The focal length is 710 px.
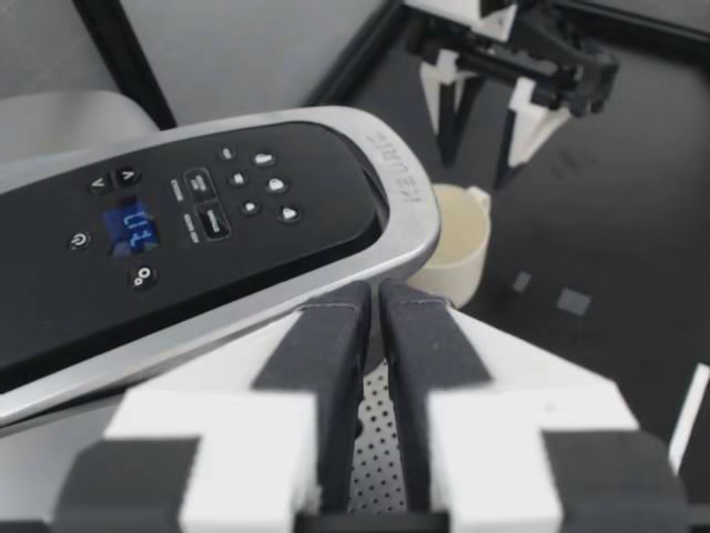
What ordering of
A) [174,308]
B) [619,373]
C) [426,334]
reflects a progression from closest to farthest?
[426,334] < [174,308] < [619,373]

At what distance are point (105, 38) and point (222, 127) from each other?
18.3 cm

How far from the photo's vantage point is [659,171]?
2.035 feet

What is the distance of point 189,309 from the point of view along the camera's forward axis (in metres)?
0.256

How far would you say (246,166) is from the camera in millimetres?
293

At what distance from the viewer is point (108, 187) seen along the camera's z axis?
28.2cm

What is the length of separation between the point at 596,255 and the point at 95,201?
0.425m

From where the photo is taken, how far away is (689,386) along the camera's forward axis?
521 millimetres

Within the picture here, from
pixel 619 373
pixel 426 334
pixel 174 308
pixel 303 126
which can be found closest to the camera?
pixel 426 334

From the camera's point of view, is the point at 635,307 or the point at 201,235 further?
the point at 635,307

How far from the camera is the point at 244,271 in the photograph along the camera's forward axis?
262mm

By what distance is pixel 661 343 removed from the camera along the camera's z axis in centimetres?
54.1

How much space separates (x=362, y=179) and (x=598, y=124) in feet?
1.394

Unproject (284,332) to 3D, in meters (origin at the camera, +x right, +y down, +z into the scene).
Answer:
(-0.012, 0.009, 0.091)

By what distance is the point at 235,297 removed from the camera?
0.856 ft

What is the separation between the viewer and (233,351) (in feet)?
0.268

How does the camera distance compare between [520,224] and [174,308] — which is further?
[520,224]

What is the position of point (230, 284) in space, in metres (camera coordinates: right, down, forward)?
(-0.054, 0.008, 0.259)

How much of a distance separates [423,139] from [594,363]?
26.4cm

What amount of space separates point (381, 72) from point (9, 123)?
448 mm

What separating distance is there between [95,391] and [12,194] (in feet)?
0.312

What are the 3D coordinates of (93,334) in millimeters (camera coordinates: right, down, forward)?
(-99, 25, 247)
